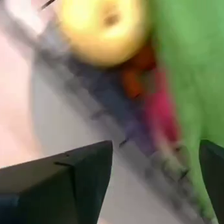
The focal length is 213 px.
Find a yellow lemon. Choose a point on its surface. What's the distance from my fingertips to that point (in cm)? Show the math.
Where the fingertips would meet: at (155, 153), depth ≈ 10.9 cm
Yellow lemon: at (100, 26), depth ≈ 15.9 cm
Ahead = object depth - fingertip depth = 15.9 - 10.9 = 5.0 cm
Right of the fingertips ≈ -3.6 cm
Down from the fingertips ≈ -8.7 cm
Distance = √(ahead² + right² + down²) = √(5.0² + (-3.6)² + (-8.7)²) = 10.7 cm
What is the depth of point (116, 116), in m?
0.262
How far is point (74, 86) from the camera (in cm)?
26.0
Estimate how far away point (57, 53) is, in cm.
26.1
